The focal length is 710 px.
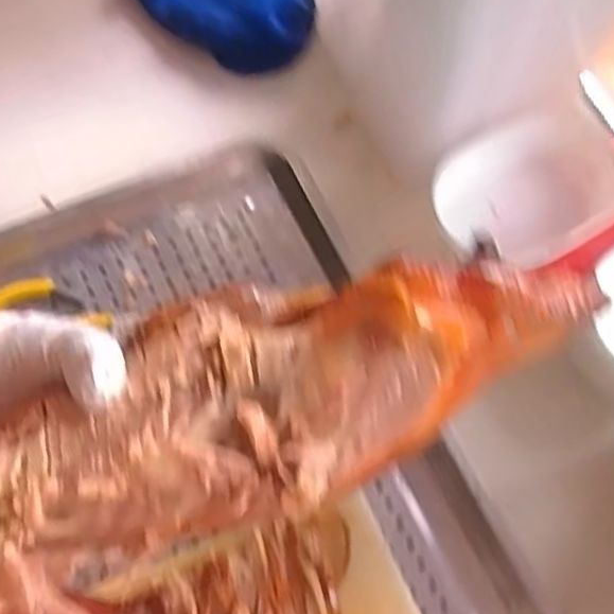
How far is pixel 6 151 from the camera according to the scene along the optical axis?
0.724 meters

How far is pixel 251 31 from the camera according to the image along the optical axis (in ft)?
2.364

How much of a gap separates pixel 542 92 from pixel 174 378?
0.481 metres

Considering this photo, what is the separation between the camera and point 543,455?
0.587m

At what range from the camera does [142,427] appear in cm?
25.7

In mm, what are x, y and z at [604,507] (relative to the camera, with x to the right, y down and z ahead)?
(232, 163, 585)

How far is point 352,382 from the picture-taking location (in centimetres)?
26.6

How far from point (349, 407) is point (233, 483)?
52mm

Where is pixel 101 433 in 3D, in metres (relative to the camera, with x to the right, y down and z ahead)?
(-0.081, 0.050, 0.265)

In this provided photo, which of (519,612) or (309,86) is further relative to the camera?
(309,86)

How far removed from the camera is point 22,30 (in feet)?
2.499

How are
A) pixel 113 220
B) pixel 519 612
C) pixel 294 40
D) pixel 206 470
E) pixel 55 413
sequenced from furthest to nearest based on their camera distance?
1. pixel 294 40
2. pixel 113 220
3. pixel 519 612
4. pixel 55 413
5. pixel 206 470

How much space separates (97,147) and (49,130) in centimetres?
5.4

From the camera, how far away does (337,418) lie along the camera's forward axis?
266mm

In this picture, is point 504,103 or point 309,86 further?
point 309,86

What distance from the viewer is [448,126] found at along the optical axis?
2.066 feet

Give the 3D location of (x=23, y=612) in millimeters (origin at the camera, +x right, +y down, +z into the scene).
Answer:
(-109, 117, 247)

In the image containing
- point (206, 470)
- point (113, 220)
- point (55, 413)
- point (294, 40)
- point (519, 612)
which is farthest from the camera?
point (294, 40)

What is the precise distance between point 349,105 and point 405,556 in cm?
41.5

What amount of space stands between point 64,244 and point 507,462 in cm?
39.9

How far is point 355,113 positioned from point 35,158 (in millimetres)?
324

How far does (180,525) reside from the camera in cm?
27.6
